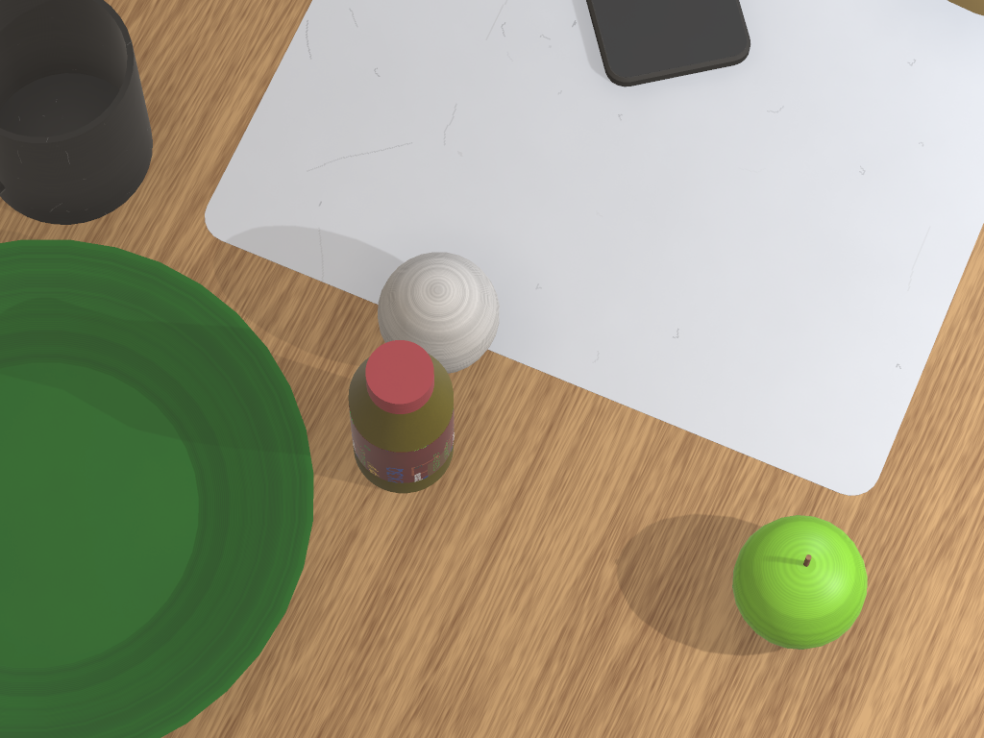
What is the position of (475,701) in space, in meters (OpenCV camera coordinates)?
(-0.008, 0.150, 1.384)

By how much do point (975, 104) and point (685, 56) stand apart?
144 millimetres

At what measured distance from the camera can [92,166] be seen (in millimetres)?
1415

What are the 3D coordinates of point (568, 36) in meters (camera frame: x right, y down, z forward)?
(0.038, -0.163, 1.503)

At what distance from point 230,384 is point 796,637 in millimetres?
287

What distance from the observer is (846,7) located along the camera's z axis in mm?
1510

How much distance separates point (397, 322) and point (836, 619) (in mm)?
240

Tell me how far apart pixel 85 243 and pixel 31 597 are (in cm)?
16.9

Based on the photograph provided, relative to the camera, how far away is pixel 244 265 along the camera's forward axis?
1.459 meters

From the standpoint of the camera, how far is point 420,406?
1343 mm

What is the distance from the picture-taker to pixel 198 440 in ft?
4.660

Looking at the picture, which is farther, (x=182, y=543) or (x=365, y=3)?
(x=365, y=3)

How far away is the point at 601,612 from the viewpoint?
1.399 metres

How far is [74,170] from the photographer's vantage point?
141.1 centimetres

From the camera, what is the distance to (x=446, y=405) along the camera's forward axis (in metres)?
1.358

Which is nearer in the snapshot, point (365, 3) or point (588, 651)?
point (588, 651)

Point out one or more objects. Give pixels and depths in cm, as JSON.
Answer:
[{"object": "ball", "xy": [440, 308], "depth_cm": 139.1}]
